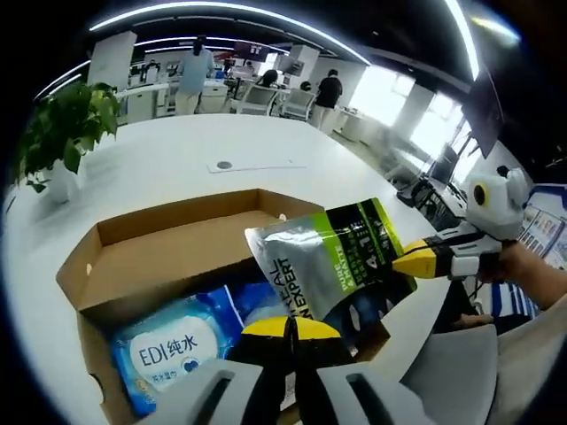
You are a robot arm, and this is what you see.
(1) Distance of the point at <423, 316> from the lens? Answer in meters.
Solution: 0.302 metres
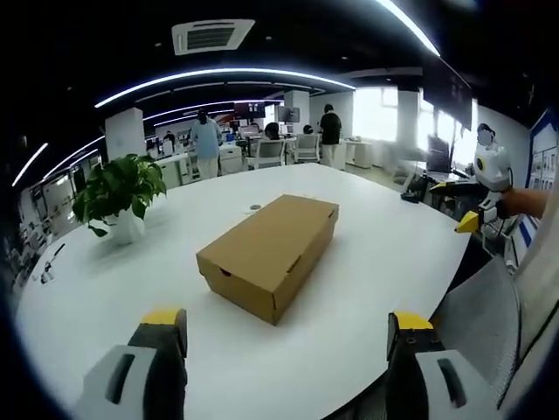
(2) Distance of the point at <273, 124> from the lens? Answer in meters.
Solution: 2.221 metres
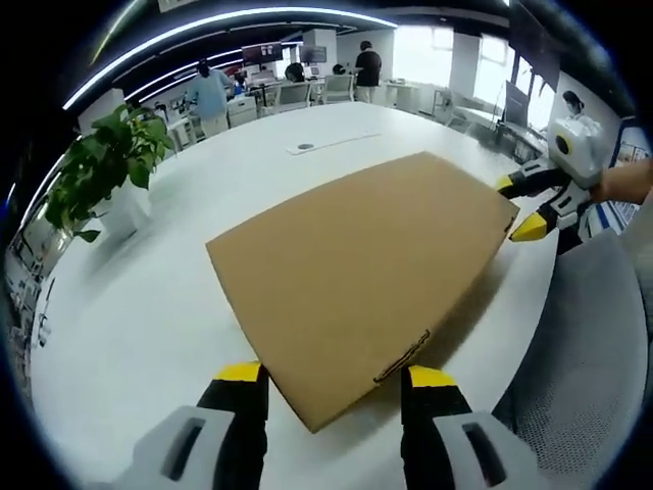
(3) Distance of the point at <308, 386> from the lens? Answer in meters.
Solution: 0.089 metres
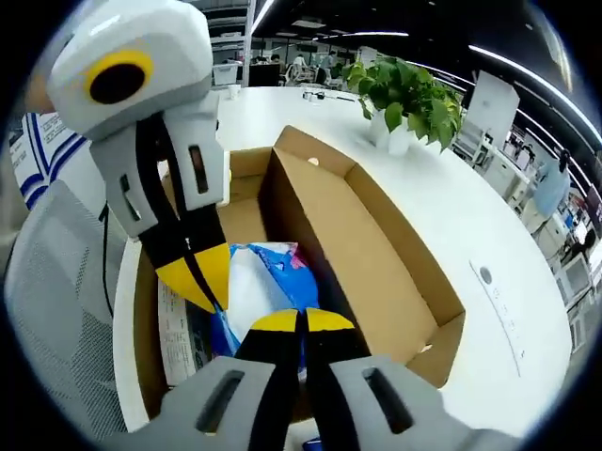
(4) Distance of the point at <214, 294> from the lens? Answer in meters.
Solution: 0.108 metres
